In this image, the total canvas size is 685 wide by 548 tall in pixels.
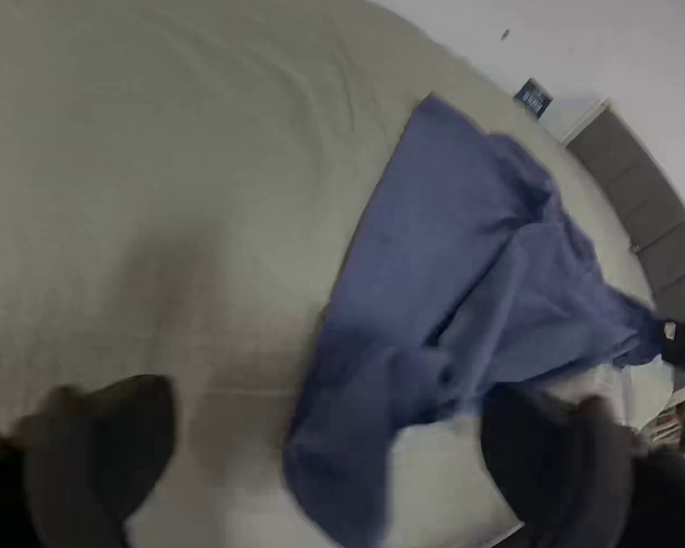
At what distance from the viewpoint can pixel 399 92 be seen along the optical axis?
1.161 ft

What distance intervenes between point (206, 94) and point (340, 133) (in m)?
0.113

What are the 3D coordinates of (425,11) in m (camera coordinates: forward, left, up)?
(0.768, -0.292, 0.865)

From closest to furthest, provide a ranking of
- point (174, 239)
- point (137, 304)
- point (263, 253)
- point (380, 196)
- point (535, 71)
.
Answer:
point (137, 304), point (174, 239), point (263, 253), point (380, 196), point (535, 71)

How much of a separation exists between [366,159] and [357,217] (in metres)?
0.065

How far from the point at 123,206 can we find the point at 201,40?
201 mm

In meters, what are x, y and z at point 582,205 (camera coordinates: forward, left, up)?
(0.669, -0.649, 0.167)

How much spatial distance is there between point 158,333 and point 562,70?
151.7 centimetres

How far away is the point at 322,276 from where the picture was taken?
17.6cm

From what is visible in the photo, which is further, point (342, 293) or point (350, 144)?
point (350, 144)

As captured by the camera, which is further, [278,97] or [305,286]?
[278,97]

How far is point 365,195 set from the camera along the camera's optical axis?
223 millimetres

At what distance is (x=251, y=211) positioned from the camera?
6.63 inches

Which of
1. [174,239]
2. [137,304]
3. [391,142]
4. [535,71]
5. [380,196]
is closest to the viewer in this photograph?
[137,304]

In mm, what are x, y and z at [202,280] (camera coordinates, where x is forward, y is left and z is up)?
(139, 66, -4)

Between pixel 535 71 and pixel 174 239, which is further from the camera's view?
pixel 535 71

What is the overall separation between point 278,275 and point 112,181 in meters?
0.105

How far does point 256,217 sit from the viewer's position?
0.559ft

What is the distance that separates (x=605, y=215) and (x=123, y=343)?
1.194 meters

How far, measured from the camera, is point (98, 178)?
127 millimetres

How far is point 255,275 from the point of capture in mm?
155

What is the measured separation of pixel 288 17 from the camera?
326 millimetres

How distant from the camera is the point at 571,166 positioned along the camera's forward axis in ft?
2.849
